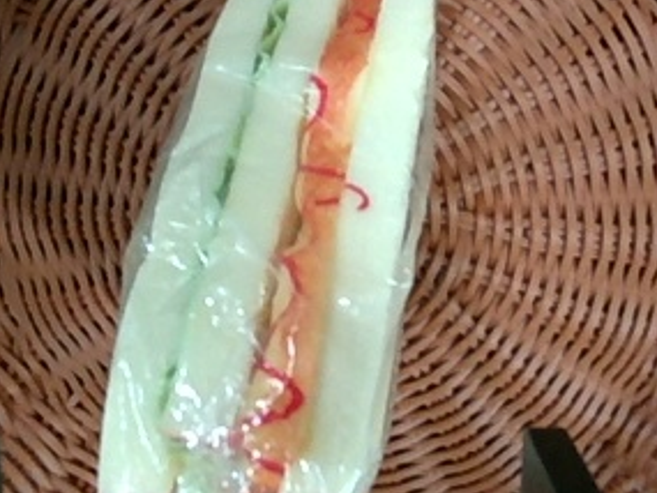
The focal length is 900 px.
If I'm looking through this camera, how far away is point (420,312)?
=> 0.267 m
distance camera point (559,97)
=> 0.243 m
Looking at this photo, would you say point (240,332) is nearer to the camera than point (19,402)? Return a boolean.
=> True
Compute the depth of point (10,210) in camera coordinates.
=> 0.277 m
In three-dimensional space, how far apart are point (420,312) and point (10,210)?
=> 0.128 m
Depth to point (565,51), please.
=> 0.241 m
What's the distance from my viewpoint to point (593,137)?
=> 0.245 m
